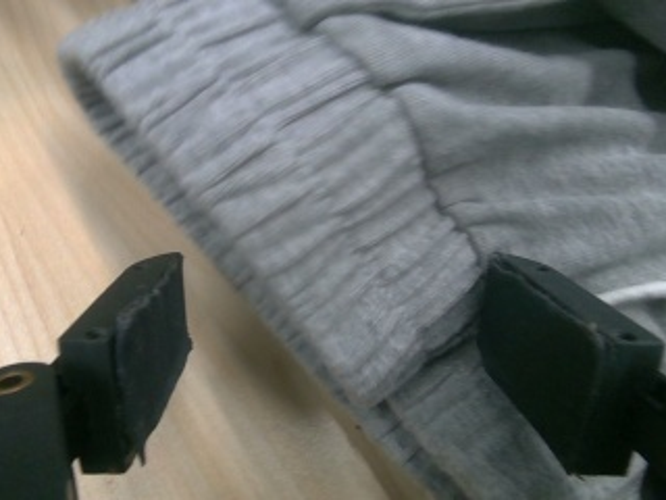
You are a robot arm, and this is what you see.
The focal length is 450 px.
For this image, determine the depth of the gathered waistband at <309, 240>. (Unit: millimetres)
85 millimetres
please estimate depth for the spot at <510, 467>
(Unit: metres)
0.089 metres
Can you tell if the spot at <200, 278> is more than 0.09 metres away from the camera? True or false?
True
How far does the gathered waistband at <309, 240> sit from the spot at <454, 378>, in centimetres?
4.1 centimetres
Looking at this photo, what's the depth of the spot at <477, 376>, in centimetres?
9.4 centimetres
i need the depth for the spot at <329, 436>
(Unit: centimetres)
11.5 centimetres
